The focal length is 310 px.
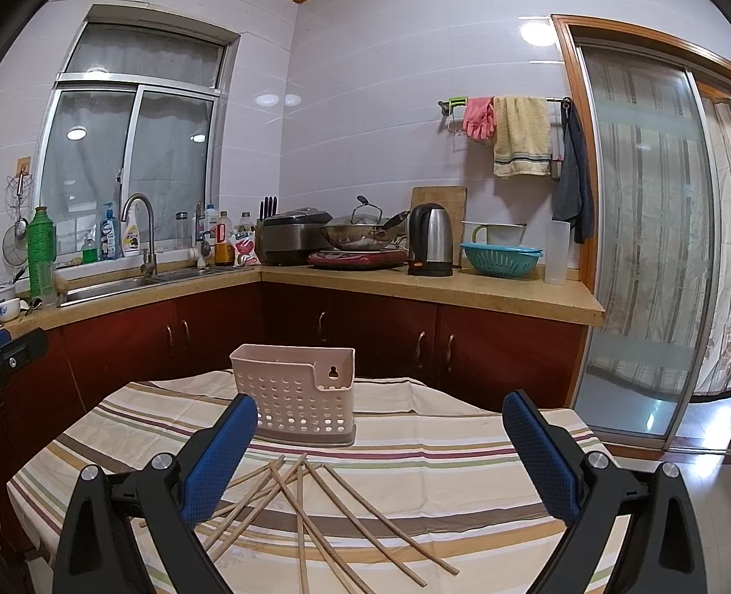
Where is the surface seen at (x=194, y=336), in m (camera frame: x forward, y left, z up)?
(0.905, 0.581, -0.126)

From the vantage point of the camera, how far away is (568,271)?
0.979 meters

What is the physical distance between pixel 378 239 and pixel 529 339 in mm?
670

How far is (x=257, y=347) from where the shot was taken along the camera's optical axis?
0.464m

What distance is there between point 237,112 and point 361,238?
4.013 feet

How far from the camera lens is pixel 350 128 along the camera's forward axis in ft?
4.805

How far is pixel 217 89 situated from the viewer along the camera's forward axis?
140.3 cm

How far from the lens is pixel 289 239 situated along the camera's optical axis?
47.99 inches

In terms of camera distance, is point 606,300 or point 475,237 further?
point 606,300

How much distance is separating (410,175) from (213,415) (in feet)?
4.104

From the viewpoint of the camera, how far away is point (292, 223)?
1208mm

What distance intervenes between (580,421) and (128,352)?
1.159m

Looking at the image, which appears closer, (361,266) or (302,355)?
(302,355)

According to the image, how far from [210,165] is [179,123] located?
1.194 ft

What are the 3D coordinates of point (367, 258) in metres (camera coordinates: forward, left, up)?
(1.042, -0.007, 0.133)

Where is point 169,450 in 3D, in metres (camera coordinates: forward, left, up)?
(0.370, 0.321, -0.242)

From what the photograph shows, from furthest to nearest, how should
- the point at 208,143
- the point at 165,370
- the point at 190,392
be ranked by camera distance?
the point at 208,143 > the point at 165,370 > the point at 190,392

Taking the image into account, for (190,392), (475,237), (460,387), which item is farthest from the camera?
(475,237)

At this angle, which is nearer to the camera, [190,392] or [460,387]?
[190,392]

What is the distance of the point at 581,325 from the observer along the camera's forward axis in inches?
21.82

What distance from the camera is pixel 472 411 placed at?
578 mm

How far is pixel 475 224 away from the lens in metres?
1.020

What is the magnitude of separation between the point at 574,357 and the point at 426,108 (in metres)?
1.231
